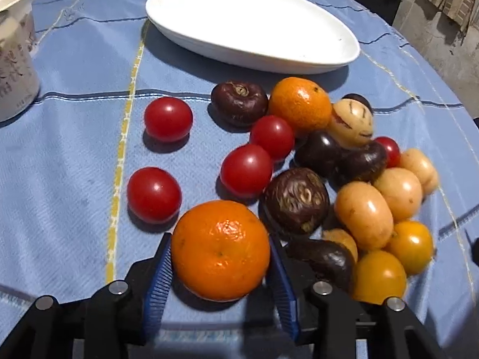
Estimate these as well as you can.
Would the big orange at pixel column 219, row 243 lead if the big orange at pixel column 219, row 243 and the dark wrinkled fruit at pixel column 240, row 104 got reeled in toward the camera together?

yes

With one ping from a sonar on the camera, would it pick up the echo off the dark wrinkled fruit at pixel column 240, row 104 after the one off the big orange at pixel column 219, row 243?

yes

